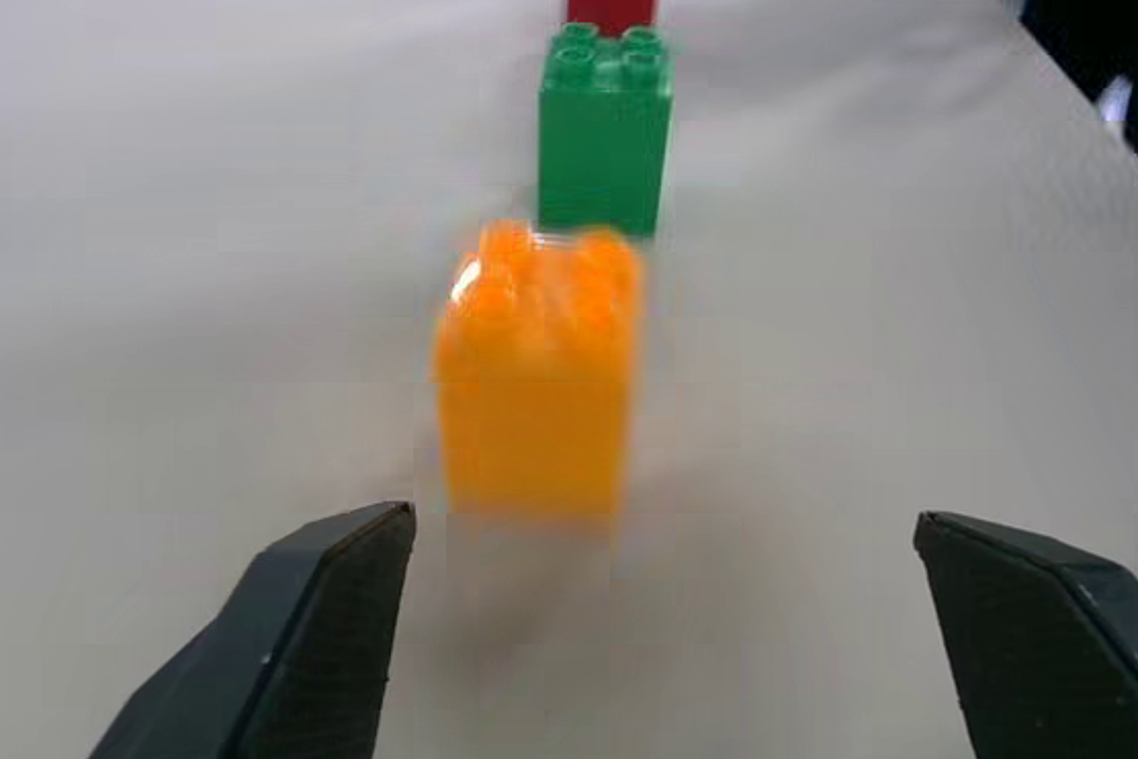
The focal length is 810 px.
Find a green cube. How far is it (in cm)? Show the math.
Position in the image: (606, 86)
Opposite edges: (596, 223), (610, 39)
Apparent size = sqrt((610 - 596)**2 + (223 - 39)**2) = 185 px
Physical size ~ 5.0 cm
Distance = focal length * physical size / apparent size = 810 * 5.0 / 185 = 21.9 cm
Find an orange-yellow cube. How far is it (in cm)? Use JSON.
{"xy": [539, 322], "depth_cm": 13.5}
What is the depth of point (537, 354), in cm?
13.3
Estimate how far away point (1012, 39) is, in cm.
34.7
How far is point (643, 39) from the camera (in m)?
0.217
